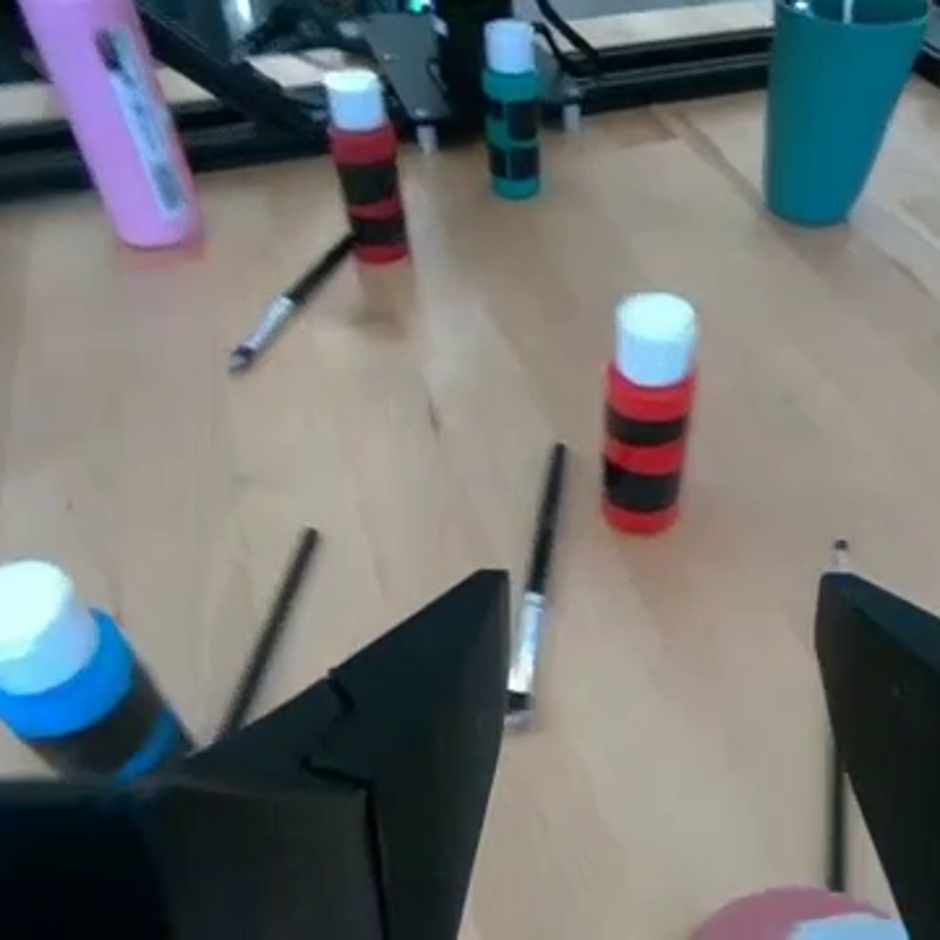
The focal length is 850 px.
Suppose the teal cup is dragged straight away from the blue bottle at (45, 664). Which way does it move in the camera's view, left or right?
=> right
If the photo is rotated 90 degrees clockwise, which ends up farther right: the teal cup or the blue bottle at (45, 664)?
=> the teal cup
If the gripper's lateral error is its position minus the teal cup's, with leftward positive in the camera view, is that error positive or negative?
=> positive
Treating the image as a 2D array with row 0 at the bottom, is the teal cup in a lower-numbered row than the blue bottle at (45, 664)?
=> no
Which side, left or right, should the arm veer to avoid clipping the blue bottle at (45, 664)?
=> right
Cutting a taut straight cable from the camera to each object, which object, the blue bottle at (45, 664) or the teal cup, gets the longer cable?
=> the teal cup
